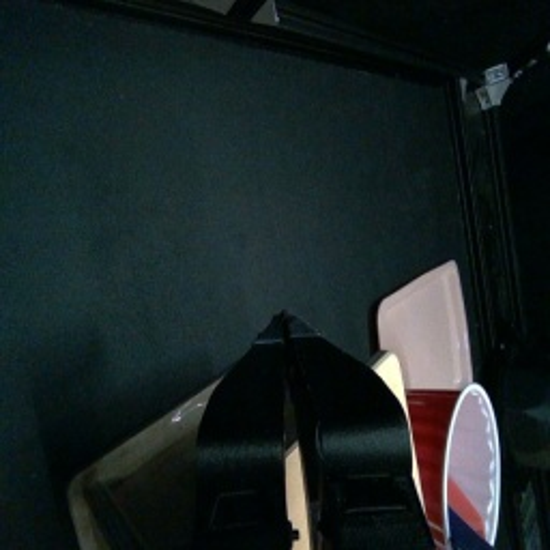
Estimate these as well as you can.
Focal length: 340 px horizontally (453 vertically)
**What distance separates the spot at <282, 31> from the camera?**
Depth: 25.0cm.

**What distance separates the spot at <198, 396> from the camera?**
Depth: 19.4cm.

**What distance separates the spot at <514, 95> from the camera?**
Depth: 46.3cm.

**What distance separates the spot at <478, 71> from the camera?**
Depth: 43.9cm.

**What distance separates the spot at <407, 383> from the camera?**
Depth: 33.6cm.

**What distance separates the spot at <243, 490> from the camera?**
Depth: 7.0cm.

